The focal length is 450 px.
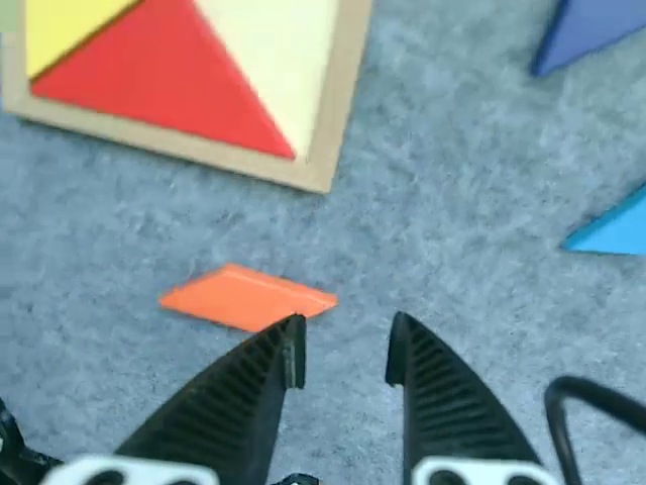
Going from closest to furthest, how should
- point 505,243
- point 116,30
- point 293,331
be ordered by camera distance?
point 293,331
point 116,30
point 505,243

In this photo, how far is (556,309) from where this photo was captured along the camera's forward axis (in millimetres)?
197

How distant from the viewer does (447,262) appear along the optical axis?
0.189 m

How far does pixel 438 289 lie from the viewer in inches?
7.64

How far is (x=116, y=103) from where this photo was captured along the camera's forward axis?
0.160 m

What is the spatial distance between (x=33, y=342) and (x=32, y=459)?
0.222 feet

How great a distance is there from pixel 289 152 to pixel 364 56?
0.043m

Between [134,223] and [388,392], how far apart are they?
13.5 cm

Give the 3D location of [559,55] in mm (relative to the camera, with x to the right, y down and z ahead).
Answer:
(75, -63, 153)

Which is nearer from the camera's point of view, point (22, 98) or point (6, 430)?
point (22, 98)

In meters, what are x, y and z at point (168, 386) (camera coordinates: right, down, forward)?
(-0.079, 0.068, 0.216)

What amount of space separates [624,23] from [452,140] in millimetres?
65

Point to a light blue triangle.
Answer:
[611,232]

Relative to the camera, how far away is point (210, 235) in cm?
18.8

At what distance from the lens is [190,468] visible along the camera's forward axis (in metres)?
0.073

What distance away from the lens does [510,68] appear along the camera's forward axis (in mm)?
163

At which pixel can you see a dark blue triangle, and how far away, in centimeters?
(596, 35), 15.0 centimeters

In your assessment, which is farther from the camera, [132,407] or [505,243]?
[132,407]

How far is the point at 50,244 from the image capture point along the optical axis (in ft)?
0.624
